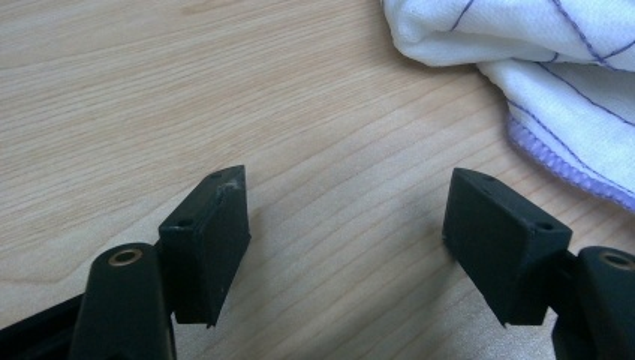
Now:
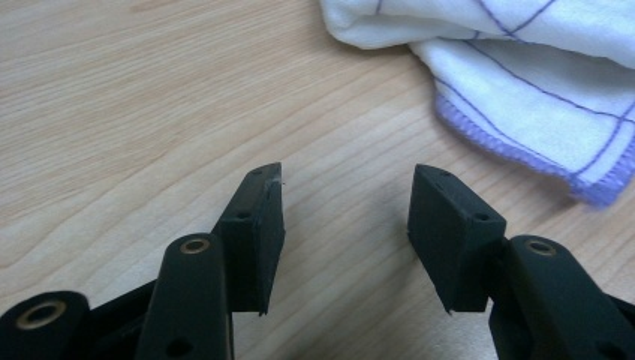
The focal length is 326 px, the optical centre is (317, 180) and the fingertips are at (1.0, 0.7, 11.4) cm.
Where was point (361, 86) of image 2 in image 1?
[426, 104]
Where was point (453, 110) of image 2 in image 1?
[530, 138]
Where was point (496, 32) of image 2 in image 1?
[585, 56]
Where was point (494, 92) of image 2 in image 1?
[577, 121]
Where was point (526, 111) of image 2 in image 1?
[612, 144]
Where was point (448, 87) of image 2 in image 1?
[525, 113]
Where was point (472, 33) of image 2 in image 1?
[551, 56]
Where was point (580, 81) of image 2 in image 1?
out of view
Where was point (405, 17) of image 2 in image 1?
[481, 35]
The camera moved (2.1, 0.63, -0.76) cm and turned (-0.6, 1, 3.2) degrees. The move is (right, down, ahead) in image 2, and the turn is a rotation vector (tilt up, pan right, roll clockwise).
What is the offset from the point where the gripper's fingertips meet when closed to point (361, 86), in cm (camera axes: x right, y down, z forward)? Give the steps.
In image 1: (426, 104)
Lens distortion: small
Corrected for the turn = (426, 104) rotated by (0.6, -1, -3.2) degrees = (416, 95)
Shift in x = 416 − 361 = 55 px
Pixels from centre = 416 − 317 = 99 px
Depth = (focal length × move right − pixels from centre × move ahead) / shift = (326 × 2.1 − 99 × (-0.76)) / 55 = (684.6 − (-75.24)) / 55 = 759.84 / 55 = 13.8 cm
Right of the camera = (x − centre x) × depth / focal length = (361 − 317) × 13.8 / 326 = 1.9 cm
Down from the camera = (y − centre y) × depth / focal length = (86 − 180) × 13.8 / 326 = -4.0 cm
Offset = (right, down, depth) − fingertips = (1.9, -4.0, 13.8) − (1.0, 0.7, 11.4) = (0.9, -4.7, 2.4) cm
Is that point where the fingertips would close? no
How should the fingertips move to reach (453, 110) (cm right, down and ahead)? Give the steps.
In image 1: (530, 138)
Lens distortion: small
Corrected for the turn = (530, 138) rotated by (0.6, -1, -3.2) degrees = (520, 123)
Shift in x = 520 − 453 = 67 px
Pixels from centre = 520 − 317 = 203 px
Depth = (focal length × move right − pixels from centre × move ahead) / shift = (326 × 2.1 − 203 × (-0.76)) / 67 = (684.6 − (-154.28)) / 67 = 838.88 / 67 = 12.5 cm
Right of the camera = (x − centre x) × depth / focal length = (453 − 317) × 12.5 / 326 = 5.2 cm
Down from the camera = (y − centre y) × depth / focal length = (110 − 180) × 12.5 / 326 = -2.7 cm
Offset = (right, down, depth) − fingertips = (5.2, -2.7, 12.5) − (1.0, 0.7, 11.4) = (4.2, -3.4, 1.1) cm
Is that point where the fingertips would close? no
